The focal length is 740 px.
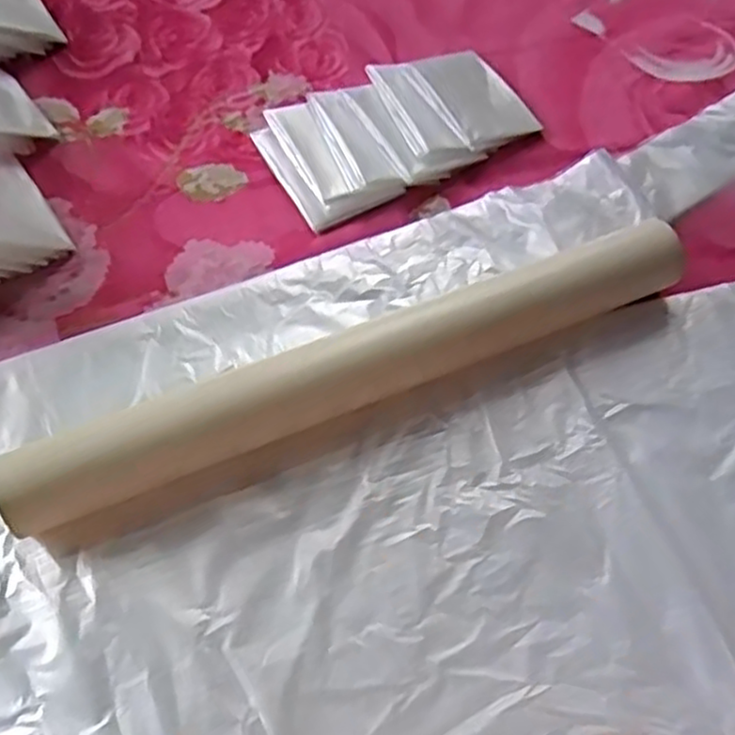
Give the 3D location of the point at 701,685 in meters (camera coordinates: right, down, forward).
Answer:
(0.146, 0.139, 0.321)

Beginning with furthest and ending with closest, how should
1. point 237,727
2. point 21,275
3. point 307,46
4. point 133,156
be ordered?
1. point 307,46
2. point 133,156
3. point 21,275
4. point 237,727

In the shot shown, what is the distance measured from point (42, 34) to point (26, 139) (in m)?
0.09

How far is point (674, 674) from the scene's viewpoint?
324mm

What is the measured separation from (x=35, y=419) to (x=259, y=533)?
0.13 meters

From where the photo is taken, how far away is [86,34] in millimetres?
499

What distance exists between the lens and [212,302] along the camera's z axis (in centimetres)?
40.3

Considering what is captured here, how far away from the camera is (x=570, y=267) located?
1.302 feet

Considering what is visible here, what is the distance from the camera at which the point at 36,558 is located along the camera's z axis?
33.9 centimetres

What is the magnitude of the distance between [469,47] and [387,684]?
0.41m

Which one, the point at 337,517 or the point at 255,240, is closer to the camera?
the point at 337,517

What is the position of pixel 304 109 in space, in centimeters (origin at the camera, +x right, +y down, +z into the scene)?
(-3.9, -16.0, 45.6)

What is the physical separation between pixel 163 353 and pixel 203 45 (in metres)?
0.24

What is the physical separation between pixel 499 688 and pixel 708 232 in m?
0.29

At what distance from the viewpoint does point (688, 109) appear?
484 mm

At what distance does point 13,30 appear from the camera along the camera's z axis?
0.47 m

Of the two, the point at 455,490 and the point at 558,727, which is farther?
the point at 455,490

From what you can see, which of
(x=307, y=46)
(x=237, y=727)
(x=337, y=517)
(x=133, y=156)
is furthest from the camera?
(x=307, y=46)

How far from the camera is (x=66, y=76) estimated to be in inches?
18.90

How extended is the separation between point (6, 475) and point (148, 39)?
1.083 ft

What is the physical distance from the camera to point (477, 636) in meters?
0.33

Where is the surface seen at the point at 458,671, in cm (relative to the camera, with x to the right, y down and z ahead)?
(4.0, 13.4, 32.4)

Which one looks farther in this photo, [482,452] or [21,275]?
[21,275]
